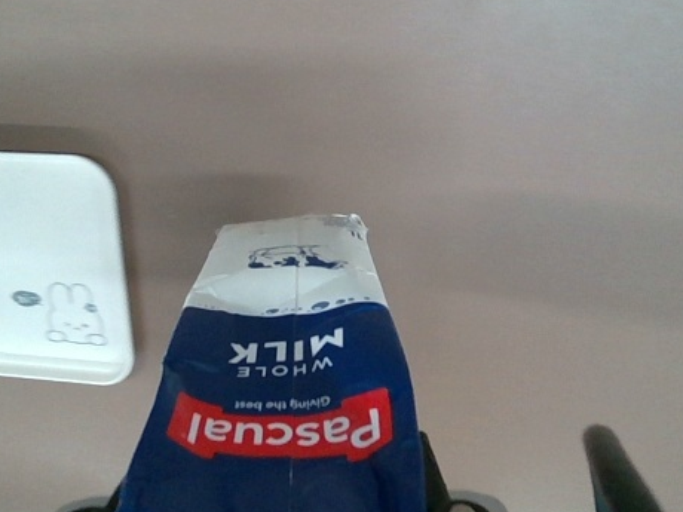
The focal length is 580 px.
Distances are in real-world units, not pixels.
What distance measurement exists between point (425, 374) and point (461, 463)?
10.3cm

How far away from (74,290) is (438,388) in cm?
33.9

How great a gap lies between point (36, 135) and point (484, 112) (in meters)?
0.362

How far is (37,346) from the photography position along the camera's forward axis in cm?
53.8

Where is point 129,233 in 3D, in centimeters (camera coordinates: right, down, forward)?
(-18.3, -1.9, 49.2)

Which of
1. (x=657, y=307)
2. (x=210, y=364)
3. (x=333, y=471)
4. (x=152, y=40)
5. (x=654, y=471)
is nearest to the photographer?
(x=333, y=471)

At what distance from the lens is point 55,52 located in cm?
44.1

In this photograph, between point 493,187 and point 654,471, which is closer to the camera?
point 493,187

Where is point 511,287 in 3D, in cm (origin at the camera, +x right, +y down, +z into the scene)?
(13.9, 2.5, 47.5)

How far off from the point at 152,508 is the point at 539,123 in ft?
1.293

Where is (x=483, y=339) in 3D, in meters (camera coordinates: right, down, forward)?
(0.121, 0.071, 0.495)

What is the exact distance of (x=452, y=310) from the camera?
1.601 ft

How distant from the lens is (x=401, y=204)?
459 millimetres

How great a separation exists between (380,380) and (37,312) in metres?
0.486

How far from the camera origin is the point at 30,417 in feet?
1.904

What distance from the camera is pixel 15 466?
1.996ft

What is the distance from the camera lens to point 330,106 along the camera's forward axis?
0.436 m

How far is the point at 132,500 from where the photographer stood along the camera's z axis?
0.110 metres

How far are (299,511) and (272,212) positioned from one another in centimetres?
37.9

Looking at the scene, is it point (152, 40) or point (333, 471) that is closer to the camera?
point (333, 471)

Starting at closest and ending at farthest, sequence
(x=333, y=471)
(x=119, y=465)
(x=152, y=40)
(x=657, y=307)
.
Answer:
(x=333, y=471) → (x=152, y=40) → (x=657, y=307) → (x=119, y=465)

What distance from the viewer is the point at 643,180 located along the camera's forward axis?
433 millimetres

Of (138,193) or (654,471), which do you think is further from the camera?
(654,471)
